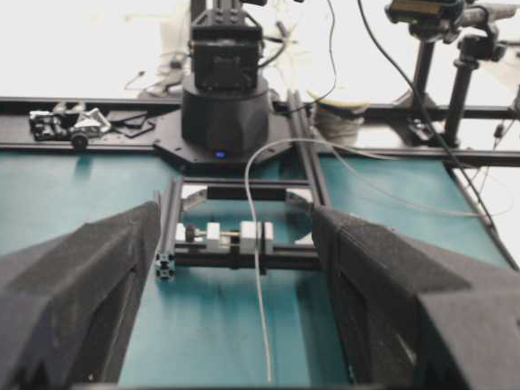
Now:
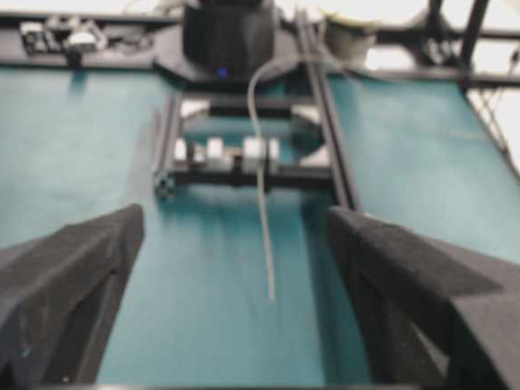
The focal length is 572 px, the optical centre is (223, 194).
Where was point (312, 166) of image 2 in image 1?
[306, 245]
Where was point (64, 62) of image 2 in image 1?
[69, 145]
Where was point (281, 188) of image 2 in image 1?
[277, 269]
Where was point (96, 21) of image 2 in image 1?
[100, 107]
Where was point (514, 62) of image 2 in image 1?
[498, 138]
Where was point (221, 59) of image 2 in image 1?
[218, 142]
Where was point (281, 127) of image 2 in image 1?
[276, 207]
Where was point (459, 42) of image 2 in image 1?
[443, 121]
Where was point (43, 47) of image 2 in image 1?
[50, 131]
